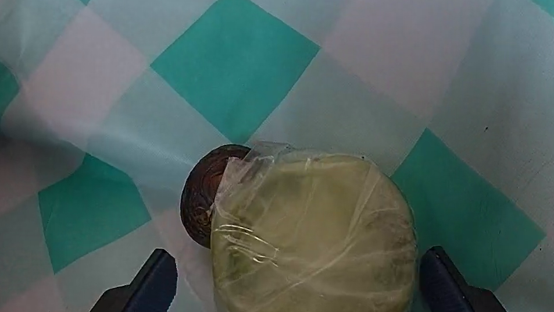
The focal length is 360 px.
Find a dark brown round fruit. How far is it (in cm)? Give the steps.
Position in the image: (200, 187)
Opposite edges: (188, 234), (227, 145)
Size in the image = √((227 − 188)² + (234 − 145)²) = 97 px
True size ≈ 3.6 cm
Depth = focal length × true size / size in the image = 360 × 3.6 / 97 = 13.4 cm
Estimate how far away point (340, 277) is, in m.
0.094
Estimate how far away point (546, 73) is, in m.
0.087
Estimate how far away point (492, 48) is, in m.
0.099
